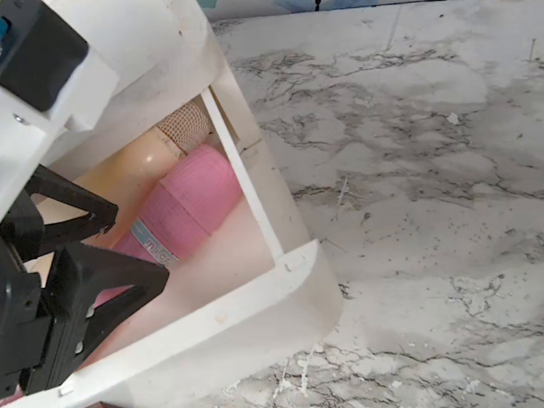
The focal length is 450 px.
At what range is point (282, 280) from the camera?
20.0cm

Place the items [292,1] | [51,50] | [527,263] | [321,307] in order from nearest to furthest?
[51,50]
[321,307]
[527,263]
[292,1]

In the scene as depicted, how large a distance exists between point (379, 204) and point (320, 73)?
177 millimetres

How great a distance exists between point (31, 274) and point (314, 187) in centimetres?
36.0

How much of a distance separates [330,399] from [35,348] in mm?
280

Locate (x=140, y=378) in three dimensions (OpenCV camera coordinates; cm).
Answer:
(-6.5, 8.0, 21.1)

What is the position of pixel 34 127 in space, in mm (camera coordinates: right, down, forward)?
(-84, -26, 144)

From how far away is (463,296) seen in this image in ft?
1.323

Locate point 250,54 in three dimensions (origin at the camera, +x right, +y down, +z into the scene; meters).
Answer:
(-0.033, -0.184, 0.610)

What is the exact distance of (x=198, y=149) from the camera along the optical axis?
0.925ft

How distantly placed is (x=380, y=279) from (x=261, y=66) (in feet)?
0.979

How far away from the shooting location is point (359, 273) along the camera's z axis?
0.432 metres

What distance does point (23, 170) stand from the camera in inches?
5.77

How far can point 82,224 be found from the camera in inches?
8.69

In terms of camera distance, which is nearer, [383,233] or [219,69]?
[219,69]

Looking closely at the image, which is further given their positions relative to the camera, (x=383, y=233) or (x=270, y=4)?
(x=270, y=4)

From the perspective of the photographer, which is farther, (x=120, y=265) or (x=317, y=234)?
(x=317, y=234)

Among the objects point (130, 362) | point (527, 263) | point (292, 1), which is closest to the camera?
point (130, 362)

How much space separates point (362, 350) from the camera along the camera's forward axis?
15.77 inches

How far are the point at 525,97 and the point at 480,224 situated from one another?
12.4cm

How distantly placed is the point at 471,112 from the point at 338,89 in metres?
0.129

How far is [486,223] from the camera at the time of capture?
0.427 meters

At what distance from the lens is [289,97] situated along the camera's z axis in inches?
21.77
